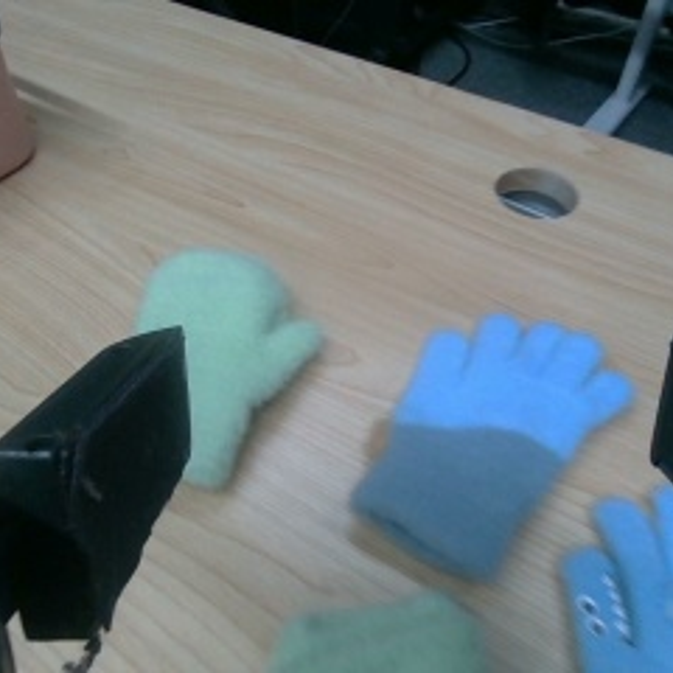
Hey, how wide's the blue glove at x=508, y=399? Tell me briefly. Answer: 7.3 cm
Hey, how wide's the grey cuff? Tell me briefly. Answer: 5.6 cm
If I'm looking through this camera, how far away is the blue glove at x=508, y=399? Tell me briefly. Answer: It's about 25.5 cm away.
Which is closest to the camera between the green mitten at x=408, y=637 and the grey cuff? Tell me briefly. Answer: That would be the green mitten.
